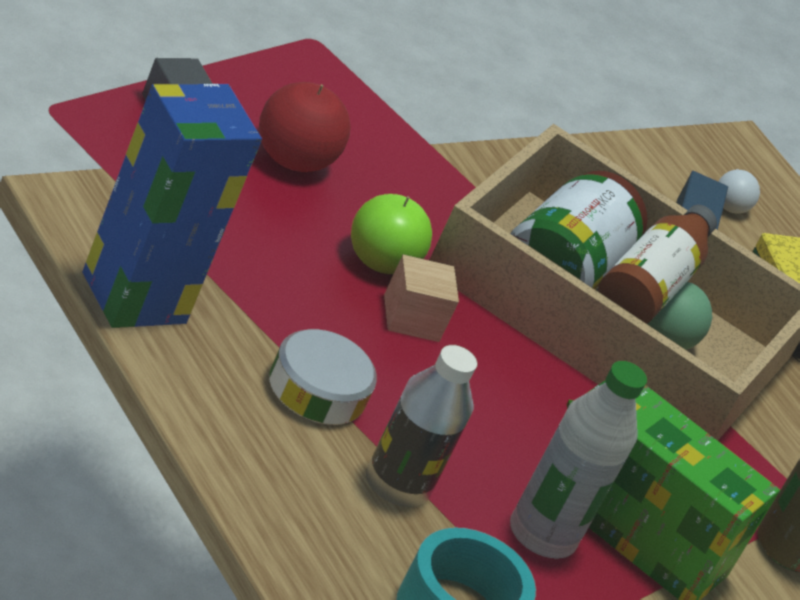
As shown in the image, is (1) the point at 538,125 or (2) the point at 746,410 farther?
(1) the point at 538,125

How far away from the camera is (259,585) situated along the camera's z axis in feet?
7.155

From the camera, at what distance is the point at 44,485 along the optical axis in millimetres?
3117

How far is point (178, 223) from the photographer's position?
2.291 meters

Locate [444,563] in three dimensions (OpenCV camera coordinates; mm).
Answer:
(35, 207, 2245)

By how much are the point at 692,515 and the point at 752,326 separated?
38.6 cm

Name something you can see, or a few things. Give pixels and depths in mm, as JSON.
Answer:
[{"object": "block", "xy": [421, 298], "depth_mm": 2451}, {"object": "jar", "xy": [586, 225], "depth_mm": 2533}]

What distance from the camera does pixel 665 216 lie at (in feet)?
8.395

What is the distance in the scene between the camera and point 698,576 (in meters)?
2.317

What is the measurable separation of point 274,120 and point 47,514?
0.709 m

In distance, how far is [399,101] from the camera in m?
3.925

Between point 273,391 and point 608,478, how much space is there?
288 millimetres

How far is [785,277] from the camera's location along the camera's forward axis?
8.568 ft

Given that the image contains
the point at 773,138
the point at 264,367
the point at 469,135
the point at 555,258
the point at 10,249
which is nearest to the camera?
the point at 264,367

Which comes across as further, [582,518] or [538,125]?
[538,125]

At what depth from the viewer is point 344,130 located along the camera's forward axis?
257.1cm

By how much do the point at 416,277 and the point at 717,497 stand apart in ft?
1.139

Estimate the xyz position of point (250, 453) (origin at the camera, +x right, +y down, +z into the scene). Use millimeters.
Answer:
(-120, 123, 2291)
